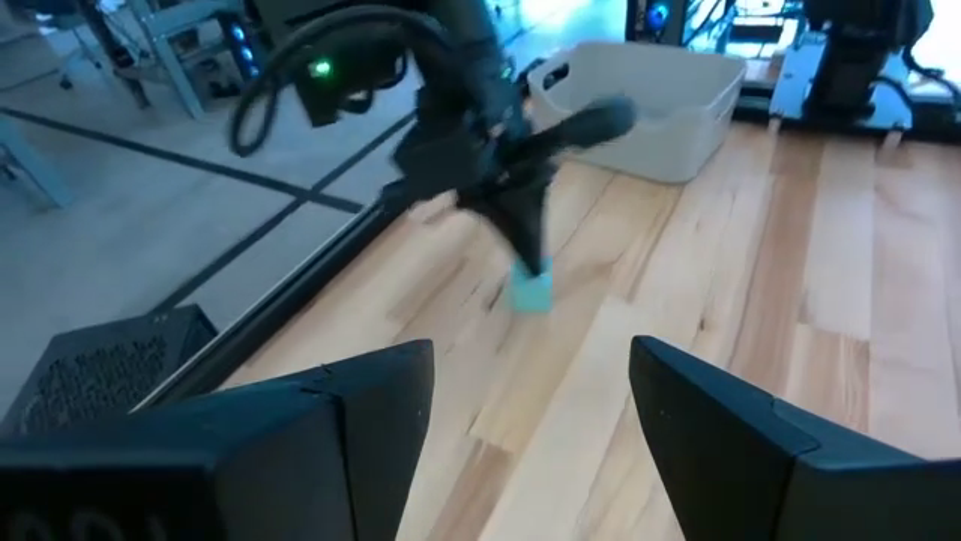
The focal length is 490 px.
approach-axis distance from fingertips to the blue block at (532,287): 0.25 m.
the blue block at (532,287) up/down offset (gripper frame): 0.08 m down.
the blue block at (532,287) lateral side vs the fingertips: Right.
